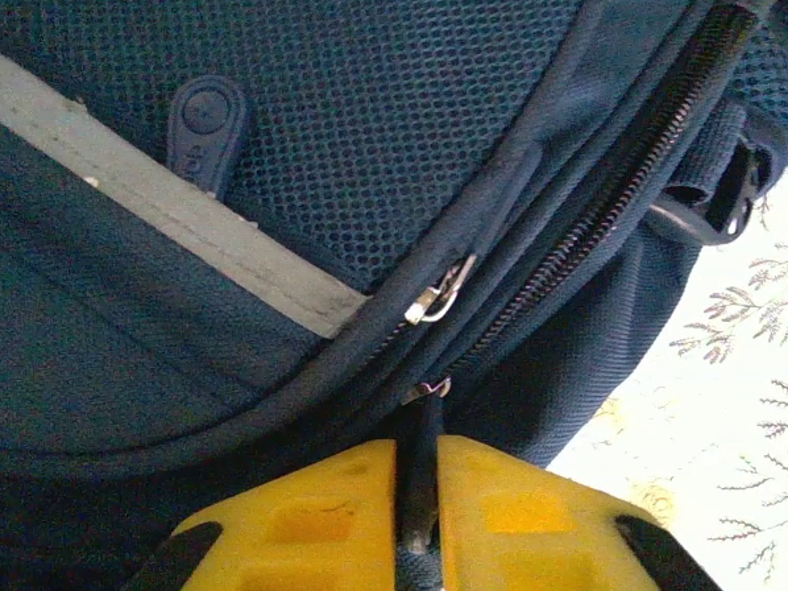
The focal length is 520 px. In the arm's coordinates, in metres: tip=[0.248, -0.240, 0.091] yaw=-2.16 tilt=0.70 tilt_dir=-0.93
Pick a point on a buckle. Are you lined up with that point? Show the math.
Buckle: pixel (714, 222)
Going straight down, the gripper lands at: (417, 464)
Gap right in the image ≈ 0.080 m
Gap up in the image ≈ 0.053 m
Image right, in the arm's axes = (cos(yaw), sin(yaw)) = (cos(-2.16), sin(-2.16)) = (-0.556, -0.831)
Image up, in the arm's axes = (-sin(yaw), cos(yaw)) = (0.831, -0.556)
Move = gap right × image right + gap up × image up = 0.080 × (-0.556, -0.831) + 0.053 × (0.831, -0.556) = (0.000, -0.096) m
Target = tip + move = (0.248, -0.240) + (0.000, -0.096) = (0.248, -0.336) m
Length of the move = √(0.000² + (-0.096)²) = 0.096 m
Lined up (within 0.02 m)? 0.096 ≥ 0.02, so no
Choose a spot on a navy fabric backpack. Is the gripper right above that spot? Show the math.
Navy fabric backpack: pixel (492, 276)
Going straight down, the gripper lands at: (417, 464)
Gap right in the image ≈ 0.016 m
Gap up in the image ≈ 0.036 m
Image right, in the arm's axes = (cos(yaw), sin(yaw)) = (cos(-2.16), sin(-2.16)) = (-0.556, -0.831)
Image up, in the arm's axes = (-sin(yaw), cos(yaw)) = (0.831, -0.556)
Move = gap right × image right + gap up × image up = 0.016 × (-0.556, -0.831) + 0.036 × (0.831, -0.556) = (0.021, -0.033) m
Target = tip + move = (0.248, -0.240) + (0.021, -0.033) = (0.269, -0.273) m
Length of the move = √(0.021² + (-0.033)²) = 0.039 m
Lined up (within 0.02 m)? 0.039 ≥ 0.02, so no
